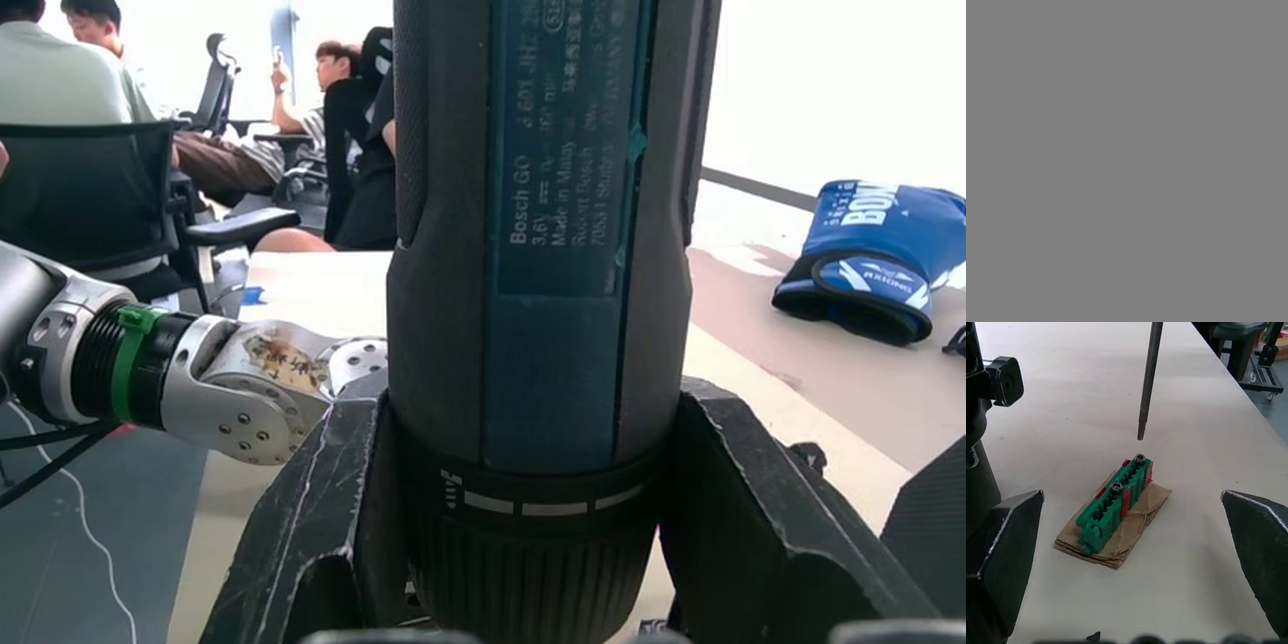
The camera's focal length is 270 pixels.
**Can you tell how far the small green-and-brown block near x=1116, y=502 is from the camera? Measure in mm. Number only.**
99

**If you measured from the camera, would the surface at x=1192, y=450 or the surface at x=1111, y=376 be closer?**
surface at x=1192, y=450

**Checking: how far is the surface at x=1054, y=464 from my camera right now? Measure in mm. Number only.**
140

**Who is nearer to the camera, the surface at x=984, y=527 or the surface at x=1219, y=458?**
surface at x=984, y=527

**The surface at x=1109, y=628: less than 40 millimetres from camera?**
No.

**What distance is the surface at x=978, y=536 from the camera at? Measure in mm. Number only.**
64

